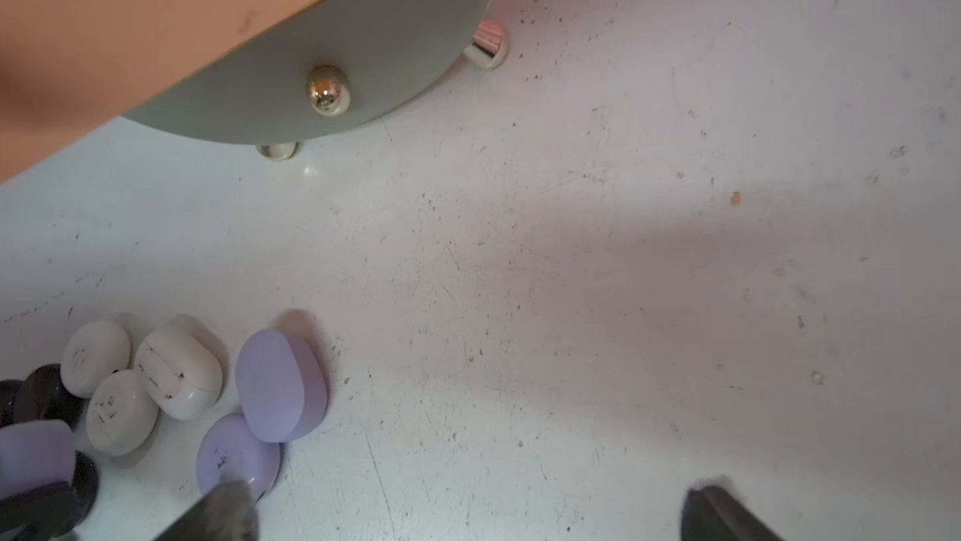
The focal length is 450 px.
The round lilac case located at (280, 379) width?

4.6 centimetres

